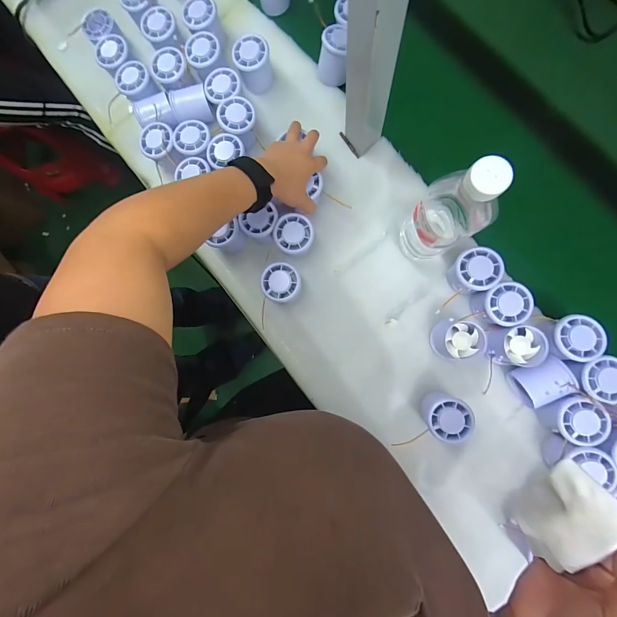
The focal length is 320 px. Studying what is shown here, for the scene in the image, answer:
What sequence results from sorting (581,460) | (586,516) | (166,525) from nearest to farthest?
(166,525) → (586,516) → (581,460)

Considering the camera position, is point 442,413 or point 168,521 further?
point 442,413

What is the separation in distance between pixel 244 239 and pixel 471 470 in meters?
0.471

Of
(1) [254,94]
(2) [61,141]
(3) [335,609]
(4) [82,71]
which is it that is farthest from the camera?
(2) [61,141]

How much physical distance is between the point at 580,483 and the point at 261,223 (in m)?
0.417

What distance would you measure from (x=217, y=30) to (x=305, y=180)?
12.62 inches

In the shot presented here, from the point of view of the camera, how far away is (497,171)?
25.0 cm

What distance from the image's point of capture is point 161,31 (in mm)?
487

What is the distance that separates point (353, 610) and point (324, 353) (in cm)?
36.1

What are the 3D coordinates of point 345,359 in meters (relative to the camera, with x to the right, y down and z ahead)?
(0.056, 0.077, 0.489)

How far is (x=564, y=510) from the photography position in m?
0.234

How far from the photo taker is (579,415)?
391 mm

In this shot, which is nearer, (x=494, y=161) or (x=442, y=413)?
(x=494, y=161)

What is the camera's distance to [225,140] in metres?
0.461

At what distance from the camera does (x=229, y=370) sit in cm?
106.0

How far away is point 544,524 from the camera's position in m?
0.244

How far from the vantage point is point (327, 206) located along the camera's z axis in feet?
1.620

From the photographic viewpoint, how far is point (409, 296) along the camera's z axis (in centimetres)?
47.4

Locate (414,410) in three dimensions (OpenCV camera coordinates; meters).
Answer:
(0.151, 0.145, 0.462)

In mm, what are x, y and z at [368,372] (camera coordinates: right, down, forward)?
(89, 96, 481)

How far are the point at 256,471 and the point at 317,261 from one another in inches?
14.67

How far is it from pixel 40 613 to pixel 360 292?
1.457ft

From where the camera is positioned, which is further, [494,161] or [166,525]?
[494,161]
